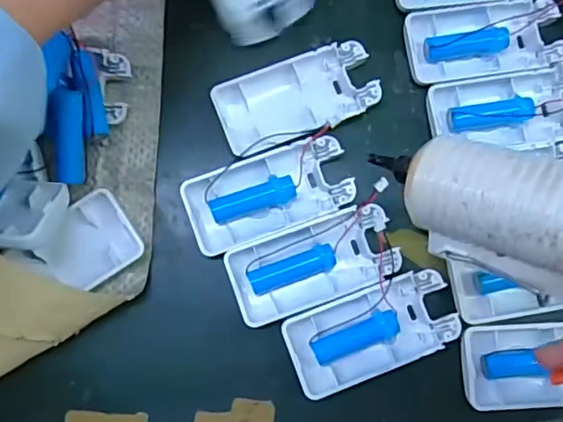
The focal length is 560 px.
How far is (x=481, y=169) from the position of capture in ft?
0.68

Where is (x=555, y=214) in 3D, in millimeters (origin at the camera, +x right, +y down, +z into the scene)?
(93, 1, 188)

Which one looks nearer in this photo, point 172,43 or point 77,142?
point 77,142

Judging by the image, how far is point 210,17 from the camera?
33.3 centimetres

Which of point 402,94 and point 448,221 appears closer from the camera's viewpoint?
point 448,221

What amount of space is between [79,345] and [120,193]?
0.290ft

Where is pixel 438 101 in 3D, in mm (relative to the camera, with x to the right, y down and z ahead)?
(95, -66, 333)

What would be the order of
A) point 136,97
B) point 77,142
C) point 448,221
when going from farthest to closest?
point 136,97 > point 77,142 > point 448,221

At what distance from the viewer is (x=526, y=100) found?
1.082ft

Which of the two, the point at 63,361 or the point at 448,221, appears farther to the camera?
the point at 63,361

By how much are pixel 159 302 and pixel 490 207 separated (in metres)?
0.20

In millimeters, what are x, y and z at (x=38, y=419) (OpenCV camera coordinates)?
(-135, 116, 312)

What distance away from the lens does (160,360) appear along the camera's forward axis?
322 mm

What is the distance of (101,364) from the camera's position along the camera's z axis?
31.6cm

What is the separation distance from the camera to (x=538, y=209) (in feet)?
0.63

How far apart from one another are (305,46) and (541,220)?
19.7 cm

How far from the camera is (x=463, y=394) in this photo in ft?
1.04

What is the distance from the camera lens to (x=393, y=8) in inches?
13.49

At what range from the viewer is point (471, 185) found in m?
0.20

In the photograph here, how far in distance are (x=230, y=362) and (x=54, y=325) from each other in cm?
9.8

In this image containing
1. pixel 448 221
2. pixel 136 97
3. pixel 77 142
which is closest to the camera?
pixel 448 221

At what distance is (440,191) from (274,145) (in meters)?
0.13

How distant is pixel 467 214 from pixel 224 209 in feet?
0.49
